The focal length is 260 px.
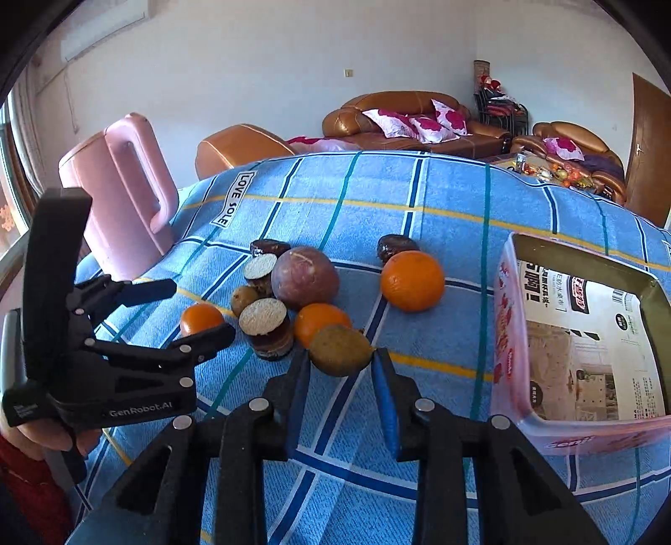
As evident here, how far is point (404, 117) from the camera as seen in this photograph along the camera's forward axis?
1.87 meters

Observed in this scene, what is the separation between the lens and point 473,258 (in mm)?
214

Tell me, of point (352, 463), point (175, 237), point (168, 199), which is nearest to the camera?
point (352, 463)

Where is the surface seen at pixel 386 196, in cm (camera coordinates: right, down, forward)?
(5.1, -9.8, 25.8)

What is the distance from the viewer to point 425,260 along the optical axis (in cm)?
17.3

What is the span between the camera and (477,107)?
271.2 cm

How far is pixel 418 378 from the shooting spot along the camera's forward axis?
0.14 metres

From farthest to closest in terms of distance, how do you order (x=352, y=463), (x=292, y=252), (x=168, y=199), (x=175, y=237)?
(x=175, y=237) → (x=168, y=199) → (x=292, y=252) → (x=352, y=463)

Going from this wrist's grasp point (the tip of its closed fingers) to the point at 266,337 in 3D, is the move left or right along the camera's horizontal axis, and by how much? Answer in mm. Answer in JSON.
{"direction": "left", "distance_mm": 45}

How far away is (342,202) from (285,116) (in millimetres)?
2230

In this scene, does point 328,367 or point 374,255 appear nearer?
point 328,367

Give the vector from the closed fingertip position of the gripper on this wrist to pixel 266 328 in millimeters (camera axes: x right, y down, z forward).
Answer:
(-45, -12, 24)

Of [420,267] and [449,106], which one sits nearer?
[420,267]

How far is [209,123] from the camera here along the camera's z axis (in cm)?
159.5

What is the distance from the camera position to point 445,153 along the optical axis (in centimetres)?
180.1

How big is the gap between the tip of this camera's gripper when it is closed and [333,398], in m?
0.03

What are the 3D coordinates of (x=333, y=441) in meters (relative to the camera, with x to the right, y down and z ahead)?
(-0.003, 0.082, 0.121)

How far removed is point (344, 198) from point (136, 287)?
0.741 ft

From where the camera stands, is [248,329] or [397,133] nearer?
[248,329]

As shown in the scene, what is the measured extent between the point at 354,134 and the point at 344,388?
2278 mm

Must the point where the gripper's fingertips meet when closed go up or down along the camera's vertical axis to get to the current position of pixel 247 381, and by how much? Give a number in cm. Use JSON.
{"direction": "down", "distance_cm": 2.6}

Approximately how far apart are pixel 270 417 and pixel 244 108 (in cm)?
235.7

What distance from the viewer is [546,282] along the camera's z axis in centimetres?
17.0

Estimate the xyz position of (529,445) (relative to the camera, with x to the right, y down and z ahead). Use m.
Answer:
(0.057, 0.047, 0.050)

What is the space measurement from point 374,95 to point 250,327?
2.71 metres

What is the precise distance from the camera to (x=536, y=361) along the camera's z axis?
5.23 inches

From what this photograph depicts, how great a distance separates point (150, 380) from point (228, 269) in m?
0.17
